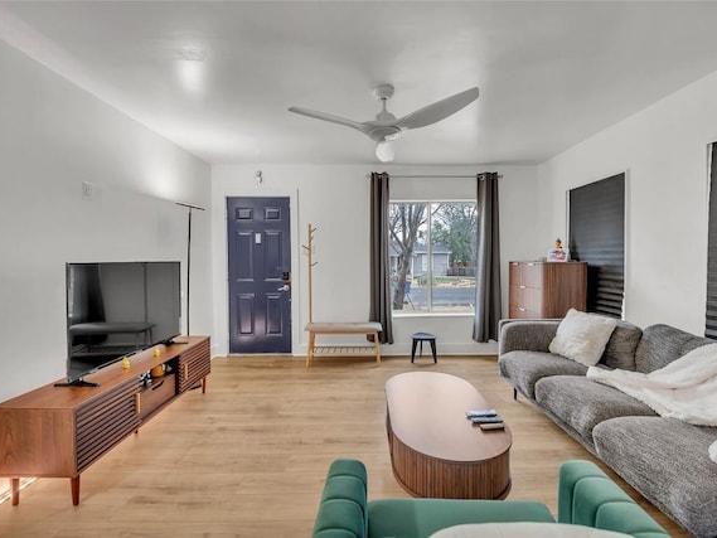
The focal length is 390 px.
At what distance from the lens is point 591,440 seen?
2.23m

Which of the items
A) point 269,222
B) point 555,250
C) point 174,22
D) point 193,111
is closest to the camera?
point 174,22

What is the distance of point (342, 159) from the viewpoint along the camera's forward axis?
487 centimetres

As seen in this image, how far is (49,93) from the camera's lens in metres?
2.58

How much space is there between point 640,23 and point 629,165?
5.60ft

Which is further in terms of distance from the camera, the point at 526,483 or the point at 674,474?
the point at 526,483

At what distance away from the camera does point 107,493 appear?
7.22 feet

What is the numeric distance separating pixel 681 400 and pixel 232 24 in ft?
10.6

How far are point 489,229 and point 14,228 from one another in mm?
4600

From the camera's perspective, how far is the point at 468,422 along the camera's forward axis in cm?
223

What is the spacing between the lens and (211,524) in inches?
76.0

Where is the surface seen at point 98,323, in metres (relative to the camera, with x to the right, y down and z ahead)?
(-1.69, 0.35, 2.57)

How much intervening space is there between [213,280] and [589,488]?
4.78m

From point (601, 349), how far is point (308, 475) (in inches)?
95.3

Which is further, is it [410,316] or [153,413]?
[410,316]

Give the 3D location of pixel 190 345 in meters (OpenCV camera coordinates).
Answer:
(-1.51, 0.69, 3.54)

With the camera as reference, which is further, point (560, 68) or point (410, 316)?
point (410, 316)

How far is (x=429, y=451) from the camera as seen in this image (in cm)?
190

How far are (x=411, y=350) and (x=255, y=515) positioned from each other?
11.2 feet

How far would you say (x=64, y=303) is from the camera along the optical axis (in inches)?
106

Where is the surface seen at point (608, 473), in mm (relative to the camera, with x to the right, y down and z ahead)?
(1514, 1238, 2349)

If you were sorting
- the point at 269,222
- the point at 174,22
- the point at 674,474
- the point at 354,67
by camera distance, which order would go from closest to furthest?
1. the point at 674,474
2. the point at 174,22
3. the point at 354,67
4. the point at 269,222

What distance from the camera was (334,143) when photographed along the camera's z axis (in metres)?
4.14
